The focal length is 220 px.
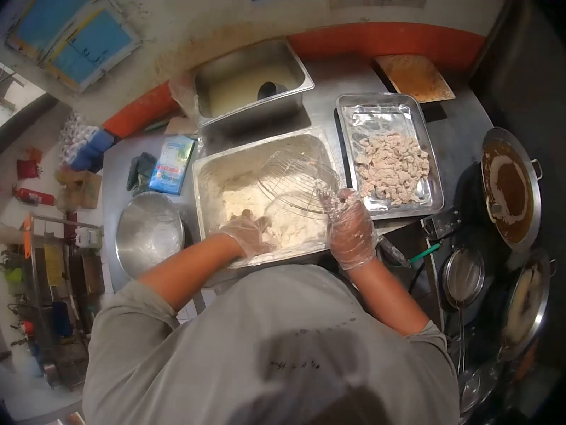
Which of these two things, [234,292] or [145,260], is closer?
[234,292]

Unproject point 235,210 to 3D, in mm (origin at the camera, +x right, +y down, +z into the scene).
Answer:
(-130, -6, 595)

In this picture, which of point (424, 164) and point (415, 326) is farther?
point (424, 164)

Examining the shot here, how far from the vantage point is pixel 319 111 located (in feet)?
2.114

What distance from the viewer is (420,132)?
0.546m

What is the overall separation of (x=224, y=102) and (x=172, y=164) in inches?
10.20

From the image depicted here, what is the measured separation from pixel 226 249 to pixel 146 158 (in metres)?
0.485

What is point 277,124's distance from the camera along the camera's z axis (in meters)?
0.625

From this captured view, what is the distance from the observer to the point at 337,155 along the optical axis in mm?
600

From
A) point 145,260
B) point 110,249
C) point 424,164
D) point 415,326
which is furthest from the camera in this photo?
point 110,249

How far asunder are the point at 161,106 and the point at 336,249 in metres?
0.729

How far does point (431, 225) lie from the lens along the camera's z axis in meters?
0.674

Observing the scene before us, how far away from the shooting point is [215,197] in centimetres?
55.1

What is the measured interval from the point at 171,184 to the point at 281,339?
57.7 centimetres

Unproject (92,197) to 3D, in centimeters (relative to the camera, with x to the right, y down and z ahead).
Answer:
(-186.6, -13.8, 153.5)

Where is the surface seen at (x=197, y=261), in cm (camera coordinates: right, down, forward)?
(-15.1, 8.7, 35.9)

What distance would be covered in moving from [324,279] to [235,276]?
311 mm

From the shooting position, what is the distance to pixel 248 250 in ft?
1.403

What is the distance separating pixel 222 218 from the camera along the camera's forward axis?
0.566 meters

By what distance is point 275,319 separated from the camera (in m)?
0.281

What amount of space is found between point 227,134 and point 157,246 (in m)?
0.425

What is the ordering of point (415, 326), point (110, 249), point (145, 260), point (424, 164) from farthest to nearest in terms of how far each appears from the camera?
point (110, 249) → point (145, 260) → point (424, 164) → point (415, 326)
